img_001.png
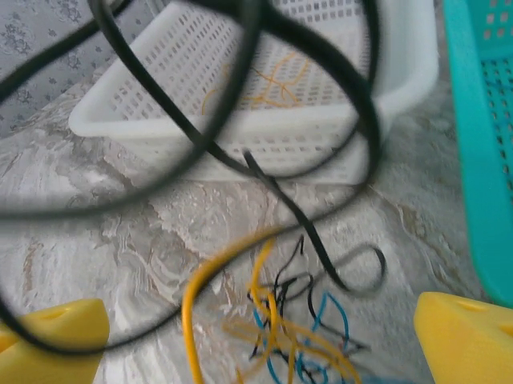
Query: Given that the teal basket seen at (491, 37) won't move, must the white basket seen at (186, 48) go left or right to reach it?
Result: right
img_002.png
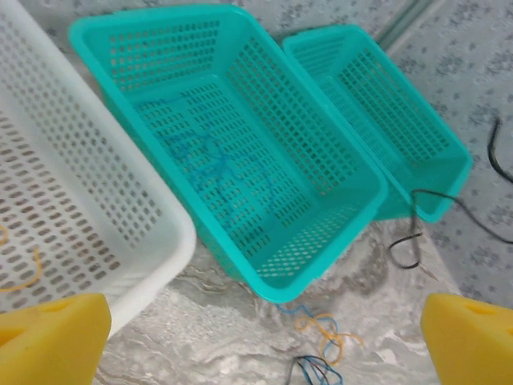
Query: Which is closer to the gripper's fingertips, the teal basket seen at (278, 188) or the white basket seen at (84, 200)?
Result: white basket
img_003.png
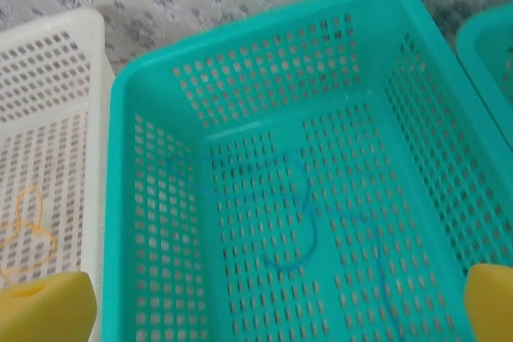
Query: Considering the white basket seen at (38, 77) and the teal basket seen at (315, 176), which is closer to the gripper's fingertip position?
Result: teal basket
